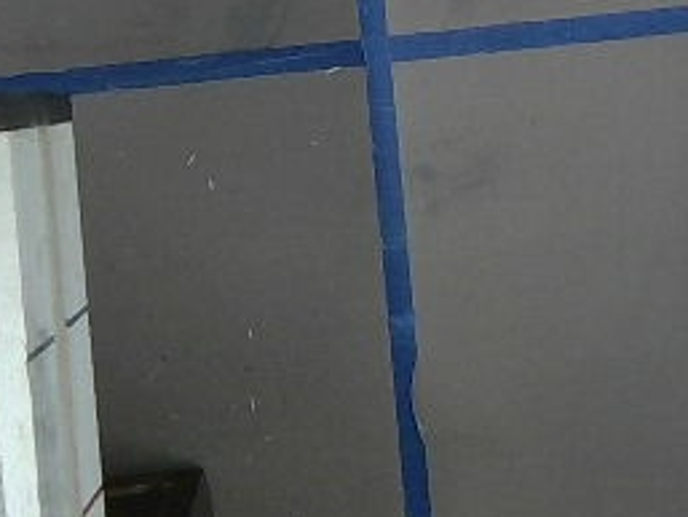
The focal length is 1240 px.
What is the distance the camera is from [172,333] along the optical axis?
0.481 m

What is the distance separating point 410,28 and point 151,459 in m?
0.194

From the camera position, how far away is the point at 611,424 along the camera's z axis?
486 millimetres

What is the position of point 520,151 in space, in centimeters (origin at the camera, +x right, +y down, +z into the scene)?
(6.6, -4.0, 46.1)

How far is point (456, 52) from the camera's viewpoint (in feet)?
1.485

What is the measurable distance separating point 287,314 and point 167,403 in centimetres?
5.9

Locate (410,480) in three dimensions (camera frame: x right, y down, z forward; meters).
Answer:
(0.026, 0.086, 0.494)

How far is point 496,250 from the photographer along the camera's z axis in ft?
1.543

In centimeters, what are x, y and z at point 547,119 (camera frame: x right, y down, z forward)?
(7.5, -5.2, 45.8)

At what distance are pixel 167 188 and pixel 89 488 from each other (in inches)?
5.61

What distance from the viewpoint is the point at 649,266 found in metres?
0.471

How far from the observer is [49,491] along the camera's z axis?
322 millimetres

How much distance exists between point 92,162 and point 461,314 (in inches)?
5.94

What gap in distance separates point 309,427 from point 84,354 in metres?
0.149

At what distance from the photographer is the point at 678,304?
474mm

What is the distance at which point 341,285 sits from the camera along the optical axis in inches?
18.71

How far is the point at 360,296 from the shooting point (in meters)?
0.476
